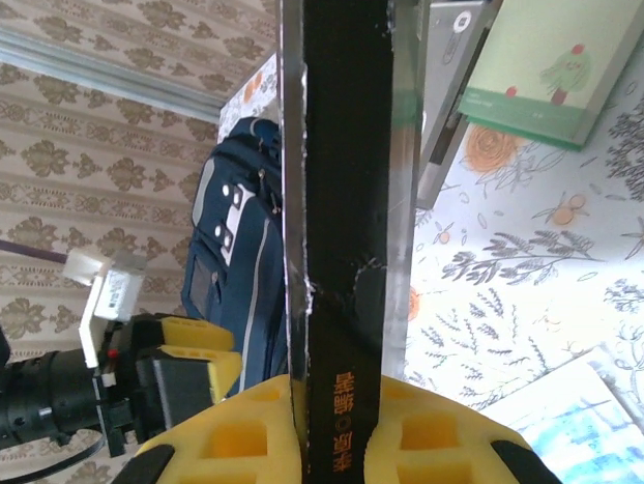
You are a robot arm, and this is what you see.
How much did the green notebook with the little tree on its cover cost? Can't tell from the photo.
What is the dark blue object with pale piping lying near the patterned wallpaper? It looks like a dark blue backpack or bag.
Report the depth value at the black book at (344, 200). Use inches. 2.3 in.
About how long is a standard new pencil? About 19 cm (7.5 inches)
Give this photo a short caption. Yellow gripper holding a black-spined item over a floral cloth
How far does point (166, 9) sit from the black book at (344, 200) (inches)? 27.5 in.
